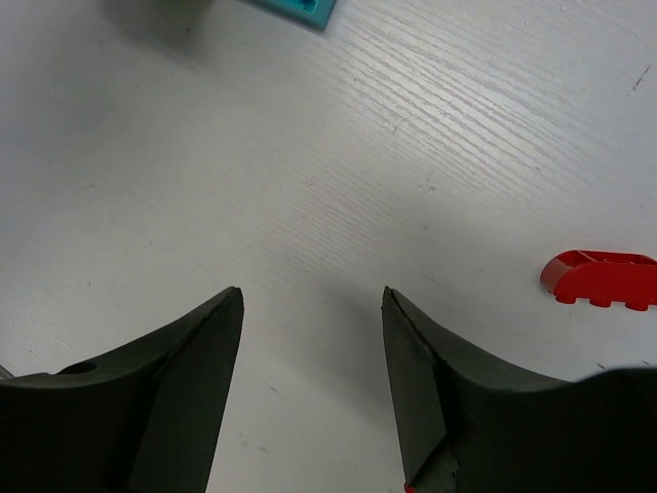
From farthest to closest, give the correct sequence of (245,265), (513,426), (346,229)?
(245,265) → (346,229) → (513,426)

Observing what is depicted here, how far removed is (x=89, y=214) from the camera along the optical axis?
310 millimetres

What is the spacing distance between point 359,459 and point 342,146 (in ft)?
0.71

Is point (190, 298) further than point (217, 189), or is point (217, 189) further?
point (190, 298)

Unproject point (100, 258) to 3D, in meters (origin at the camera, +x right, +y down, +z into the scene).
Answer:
(-0.180, 0.004, 0.315)

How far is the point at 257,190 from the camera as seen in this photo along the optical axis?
0.877 feet

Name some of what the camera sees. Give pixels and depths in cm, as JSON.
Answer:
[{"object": "red brick", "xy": [601, 279], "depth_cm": 19.4}]

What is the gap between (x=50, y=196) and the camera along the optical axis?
0.32 metres

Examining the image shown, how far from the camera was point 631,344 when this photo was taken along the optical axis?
222 millimetres

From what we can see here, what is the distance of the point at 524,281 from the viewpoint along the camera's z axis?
0.761 feet

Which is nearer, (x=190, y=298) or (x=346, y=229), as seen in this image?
(x=346, y=229)

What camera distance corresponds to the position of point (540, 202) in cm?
22.2

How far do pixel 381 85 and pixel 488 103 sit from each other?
6.1cm

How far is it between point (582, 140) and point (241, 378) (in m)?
0.27

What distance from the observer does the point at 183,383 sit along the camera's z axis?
92mm

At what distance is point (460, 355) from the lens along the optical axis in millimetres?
86

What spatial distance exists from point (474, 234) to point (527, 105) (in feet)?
0.25

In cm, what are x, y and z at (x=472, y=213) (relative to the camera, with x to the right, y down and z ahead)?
(8.3, -2.3, 23.3)
